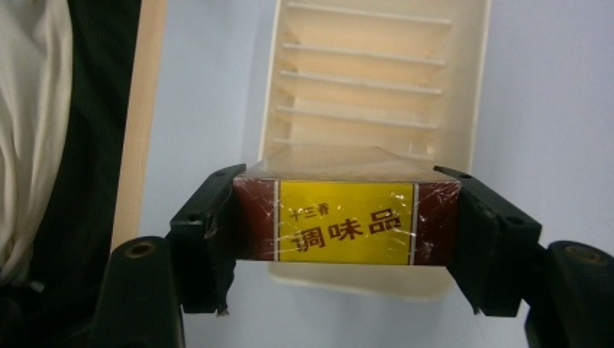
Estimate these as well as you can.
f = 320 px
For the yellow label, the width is 2.1 cm.
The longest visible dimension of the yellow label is 3.4 cm.
